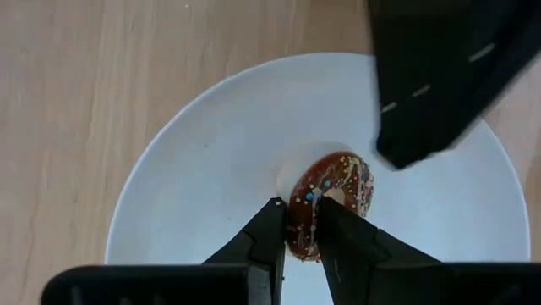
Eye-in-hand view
Horizontally, the gripper falls on this side of the white plate located at (194, 169) in the photo: right
The horizontal direction the white plate located at (194, 169) must move in the image to reach the small sprinkled brown donut located at (333, 173) is right.
